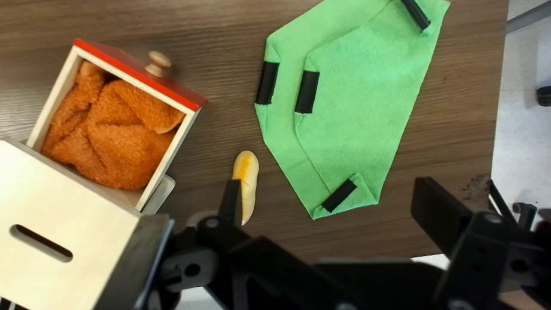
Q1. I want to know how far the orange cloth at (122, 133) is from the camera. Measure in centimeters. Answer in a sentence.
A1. The orange cloth at (122, 133) sits 31 centimeters from the camera.

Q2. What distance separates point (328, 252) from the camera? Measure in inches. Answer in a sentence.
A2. From the lens, point (328, 252) is about 17 inches away.

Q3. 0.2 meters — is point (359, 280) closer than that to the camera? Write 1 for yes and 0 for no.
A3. 1

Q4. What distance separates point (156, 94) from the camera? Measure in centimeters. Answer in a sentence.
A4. Point (156, 94) lies at roughly 28 centimeters from the camera.

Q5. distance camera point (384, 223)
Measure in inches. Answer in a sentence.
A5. Point (384, 223) is at a depth of 17 inches.

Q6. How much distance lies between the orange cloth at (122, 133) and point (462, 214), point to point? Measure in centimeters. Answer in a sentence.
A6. The orange cloth at (122, 133) and point (462, 214) sit about 29 centimeters from each other.

